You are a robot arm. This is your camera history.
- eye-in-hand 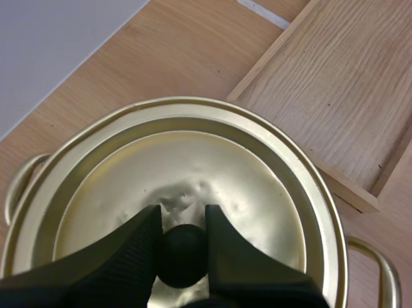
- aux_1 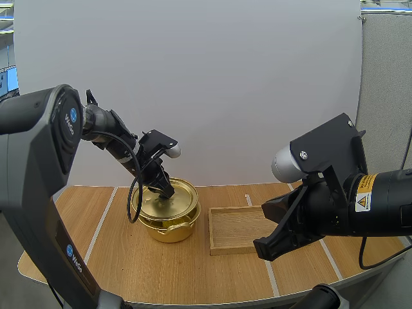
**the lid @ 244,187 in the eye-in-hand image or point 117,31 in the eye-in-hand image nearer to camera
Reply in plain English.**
Weighing the lid @ 244,187 in the eye-in-hand image against point 117,31 in the eye-in-hand image for camera distance, the nearer is the lid @ 244,187 in the eye-in-hand image.

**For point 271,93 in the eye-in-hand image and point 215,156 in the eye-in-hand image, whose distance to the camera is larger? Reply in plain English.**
Of the two, point 271,93 in the eye-in-hand image and point 215,156 in the eye-in-hand image, the farther is point 271,93 in the eye-in-hand image.

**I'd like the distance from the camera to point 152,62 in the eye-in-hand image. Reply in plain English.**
The estimated depth of point 152,62 in the eye-in-hand image from the camera is 25.9 centimetres.

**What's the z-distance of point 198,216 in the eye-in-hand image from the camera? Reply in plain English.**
Along the camera's viewing axis, point 198,216 in the eye-in-hand image is 13.5 centimetres out.

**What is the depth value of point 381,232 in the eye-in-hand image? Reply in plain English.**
Point 381,232 in the eye-in-hand image sits 22.0 centimetres from the camera.

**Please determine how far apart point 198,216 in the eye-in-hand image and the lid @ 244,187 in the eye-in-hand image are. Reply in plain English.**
The segment joining point 198,216 in the eye-in-hand image and the lid @ 244,187 in the eye-in-hand image has a length of 3.1 centimetres.

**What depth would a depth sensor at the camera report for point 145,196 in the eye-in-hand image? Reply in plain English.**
Point 145,196 in the eye-in-hand image sits 13.7 centimetres from the camera.

